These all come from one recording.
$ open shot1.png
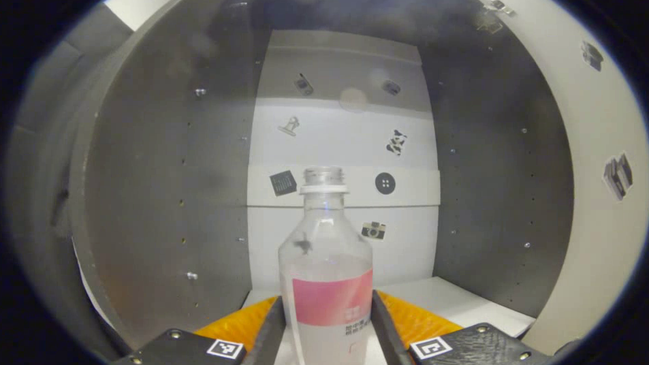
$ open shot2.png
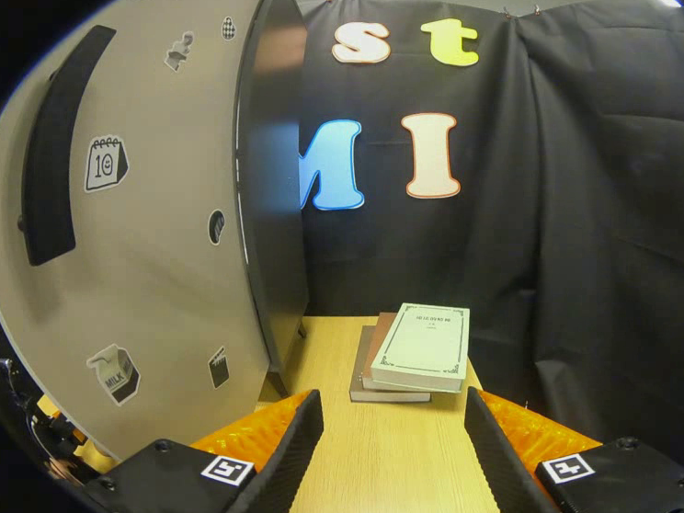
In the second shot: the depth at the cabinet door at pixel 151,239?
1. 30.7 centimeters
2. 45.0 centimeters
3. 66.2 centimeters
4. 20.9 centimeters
4. 20.9 centimeters

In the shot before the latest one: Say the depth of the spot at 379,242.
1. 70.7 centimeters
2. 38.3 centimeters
2. 38.3 centimeters

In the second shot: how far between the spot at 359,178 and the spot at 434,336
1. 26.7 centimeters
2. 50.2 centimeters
2. 50.2 centimeters

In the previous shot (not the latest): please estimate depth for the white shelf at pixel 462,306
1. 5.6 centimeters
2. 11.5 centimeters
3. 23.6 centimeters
3. 23.6 centimeters

